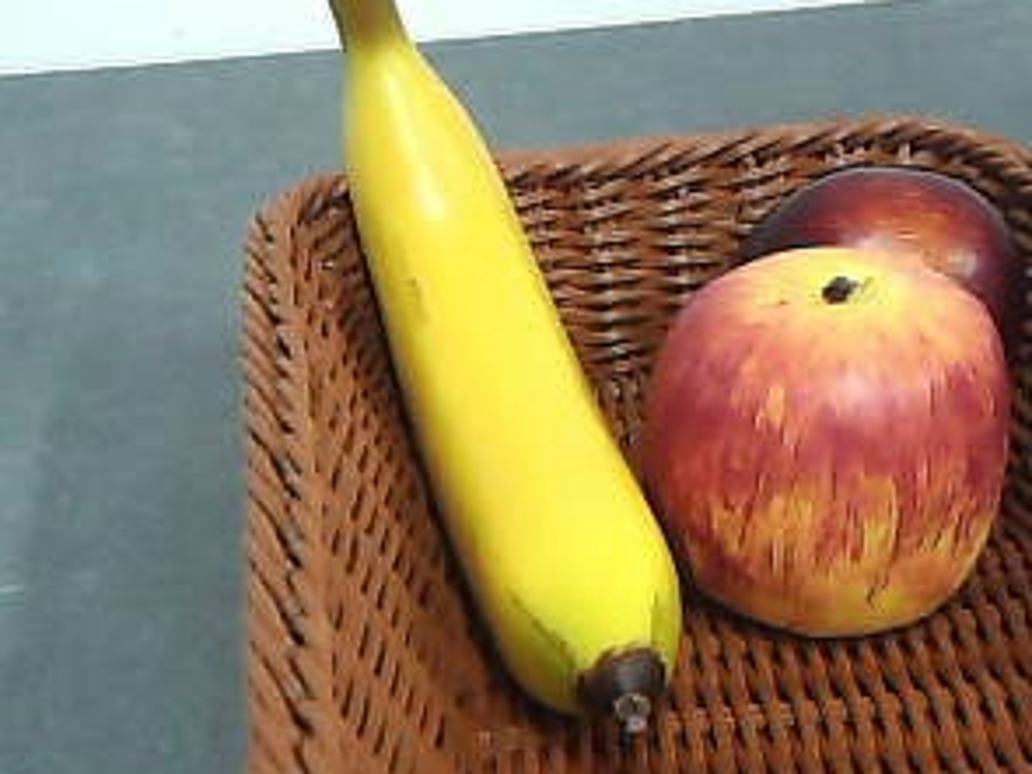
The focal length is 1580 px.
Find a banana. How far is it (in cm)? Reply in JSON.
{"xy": [554, 534], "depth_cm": 28.7}
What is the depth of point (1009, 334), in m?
0.341
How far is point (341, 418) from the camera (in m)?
0.323
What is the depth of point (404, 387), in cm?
34.8
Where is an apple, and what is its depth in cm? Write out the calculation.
Location: (827, 404)
Edges: (825, 246), (825, 635)
Size in pixels = 635 - 246 = 389 px
Actual size ~ 7.7 cm
Distance = focal length * actual size / size in pixels = 1580 * 7.7 / 389 = 31.3 cm
